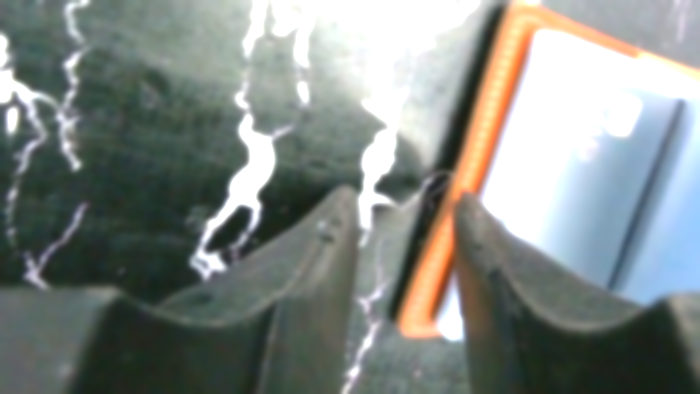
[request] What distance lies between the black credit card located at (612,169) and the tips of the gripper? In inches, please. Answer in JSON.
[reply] {"estimate_in": 2.7}
